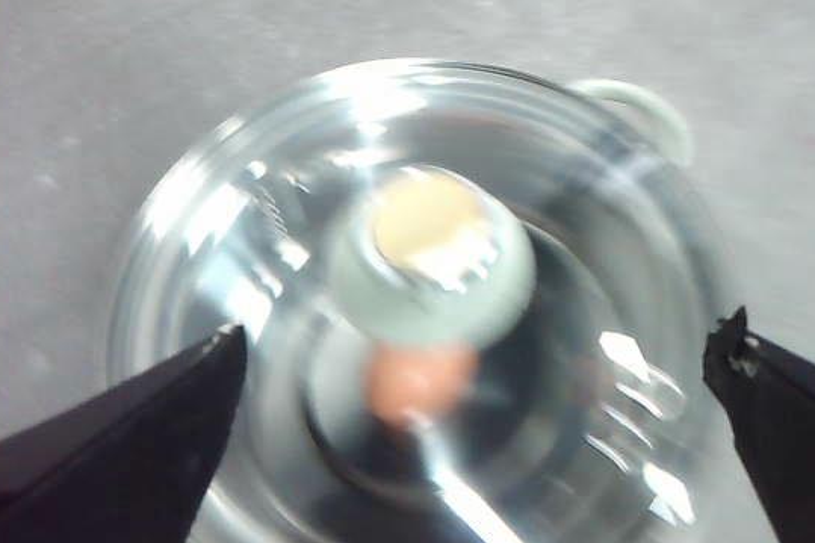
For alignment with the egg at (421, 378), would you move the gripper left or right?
Aligning the TCP with the egg at (421, 378) requires a shift to the left.
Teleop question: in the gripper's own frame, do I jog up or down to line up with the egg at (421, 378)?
In the gripper frame, pointing straight at the egg at (421, 378) requires the gripper to move down.
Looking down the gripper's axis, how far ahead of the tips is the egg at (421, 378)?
Measured along the approach axis, the fingertips are short of the egg at (421, 378) by 16.5cm.
